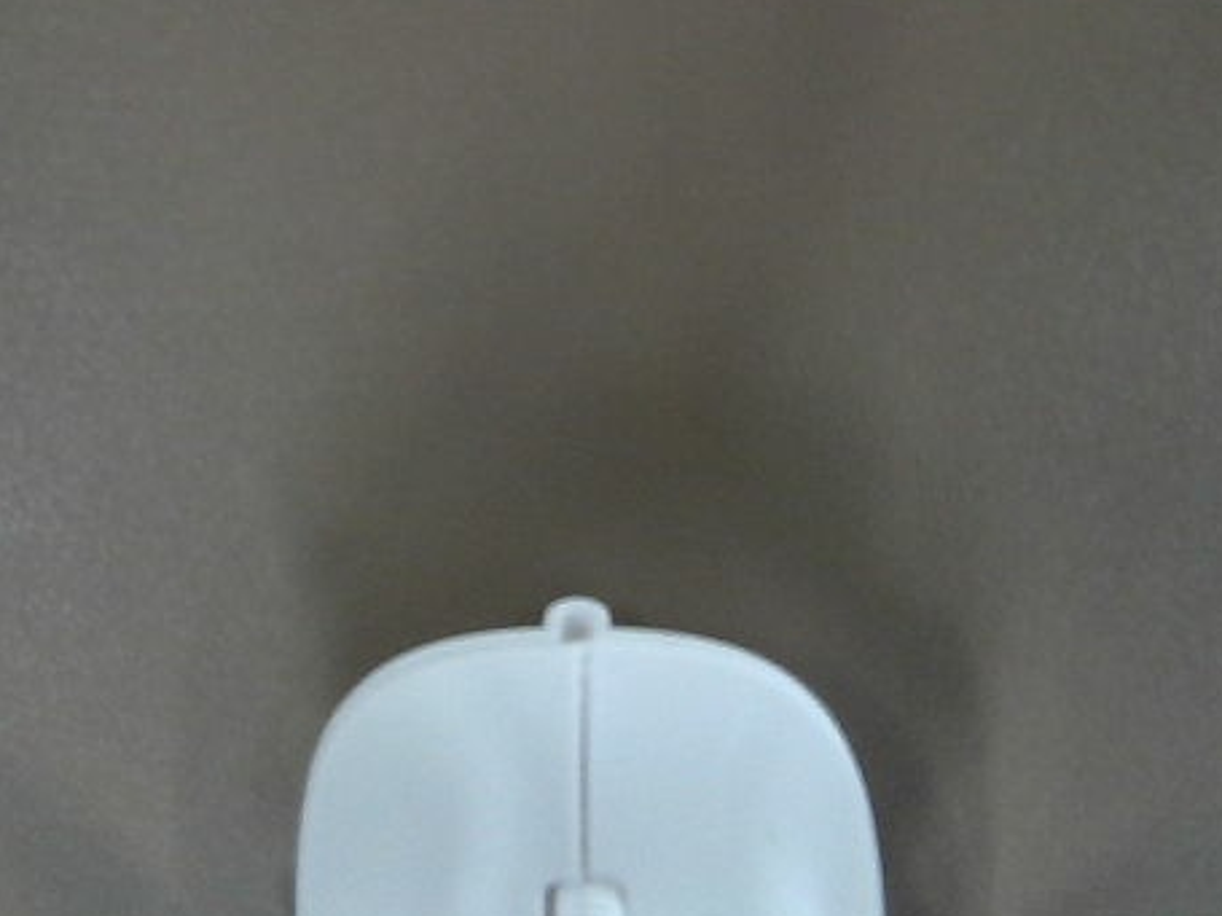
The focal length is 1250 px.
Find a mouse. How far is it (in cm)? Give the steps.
Location: (570, 815)
Endpoints: (304, 807), (868, 807)
Apparent span = 868 - 304 = 564 px
Physical span: about 5.9 cm
Depth = focal length * physical span / apparent span = 1250 * 5.9 / 564 = 13.1 cm
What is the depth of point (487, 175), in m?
0.12
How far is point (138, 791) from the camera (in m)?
0.15
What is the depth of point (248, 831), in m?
0.15
